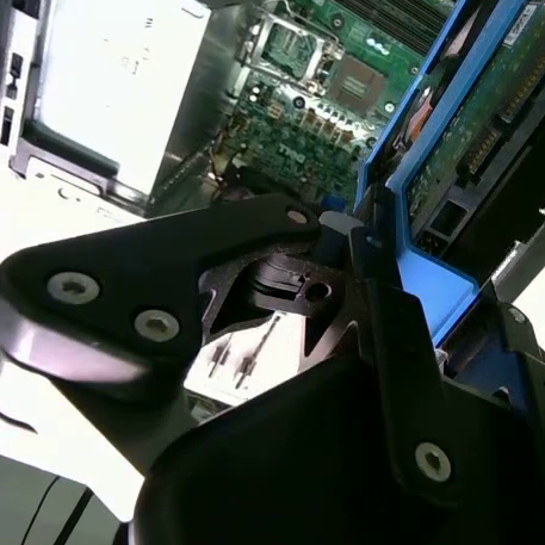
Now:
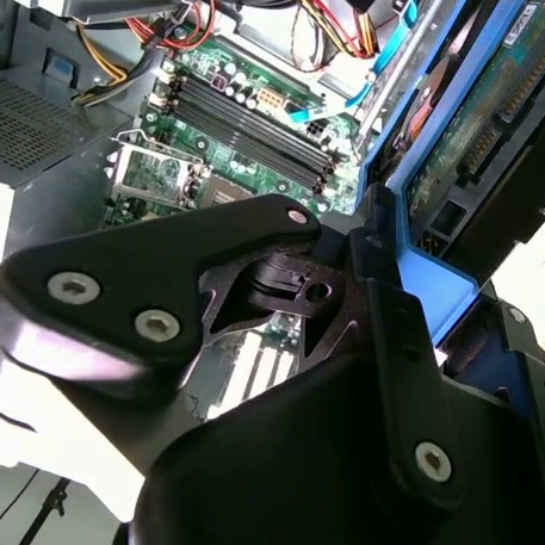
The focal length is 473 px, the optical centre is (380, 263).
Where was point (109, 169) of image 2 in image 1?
[249, 44]
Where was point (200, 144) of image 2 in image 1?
[336, 22]
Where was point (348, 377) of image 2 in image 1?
on the gripper
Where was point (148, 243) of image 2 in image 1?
on the gripper
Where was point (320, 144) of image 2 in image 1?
hidden
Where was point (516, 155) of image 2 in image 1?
moved
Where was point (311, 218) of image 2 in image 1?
on the gripper
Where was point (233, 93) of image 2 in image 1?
out of view
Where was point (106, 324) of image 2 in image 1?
on the gripper
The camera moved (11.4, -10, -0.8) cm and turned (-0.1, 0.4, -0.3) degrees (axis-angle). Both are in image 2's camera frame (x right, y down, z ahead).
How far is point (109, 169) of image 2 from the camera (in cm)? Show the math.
In image 1: (249, 44)
Lens distortion: small
With the camera's turn undone = (249, 44) rotated by (0.1, -0.4, 0.3) degrees = (246, 42)
Parallax in x = 246 - 109 = 137 px
Pixels from centre = 246 - 380 = -134 px
Depth = (focal length × move right - pixels from centre × move ahead) / parallax = (473 × 11.4 - (-134) × (-0.8)) / 137 = (5392.2 - 107.2) / 137 = 5285 / 137 = 38.6 cm
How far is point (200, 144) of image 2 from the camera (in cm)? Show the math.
In image 1: (336, 22)
Lens distortion: small
With the camera's turn undone = (336, 22) rotated by (0.1, -0.4, 0.3) degrees = (334, 21)
Parallax in x = 334 - 200 = 134 px
Pixels from centre = 334 - 380 = -46 px
Depth = (focal length × move right - pixels from centre × move ahead) / parallax = (473 × 11.4 - (-46) × (-0.8)) / 134 = (5392.2 - 36.8) / 134 = 5355.4 / 134 = 40.0 cm
